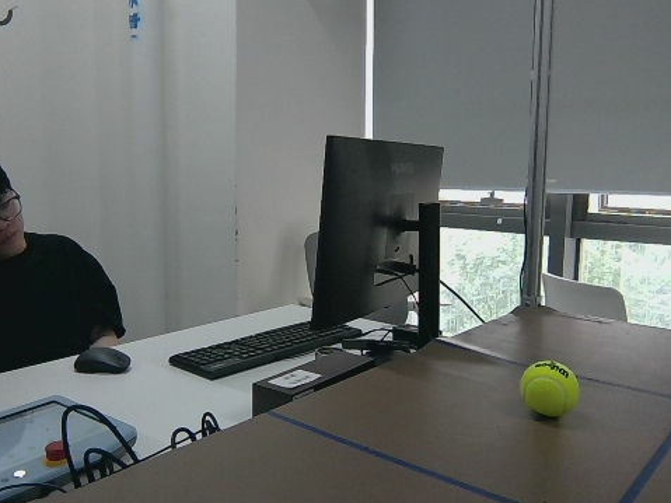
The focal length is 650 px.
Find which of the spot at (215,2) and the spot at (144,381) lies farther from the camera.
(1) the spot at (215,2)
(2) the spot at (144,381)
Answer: 1
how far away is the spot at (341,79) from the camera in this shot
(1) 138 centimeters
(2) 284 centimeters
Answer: 2
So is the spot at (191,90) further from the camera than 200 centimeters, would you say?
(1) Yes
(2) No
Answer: 1
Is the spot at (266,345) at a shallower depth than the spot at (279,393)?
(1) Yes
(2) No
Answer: 2
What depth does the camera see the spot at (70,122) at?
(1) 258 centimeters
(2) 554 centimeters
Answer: 1
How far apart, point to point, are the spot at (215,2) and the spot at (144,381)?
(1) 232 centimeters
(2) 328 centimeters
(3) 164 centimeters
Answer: 3
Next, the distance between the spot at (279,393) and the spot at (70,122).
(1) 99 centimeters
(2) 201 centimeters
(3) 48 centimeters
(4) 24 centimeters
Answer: 2
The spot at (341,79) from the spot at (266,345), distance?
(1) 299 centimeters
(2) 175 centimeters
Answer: 2
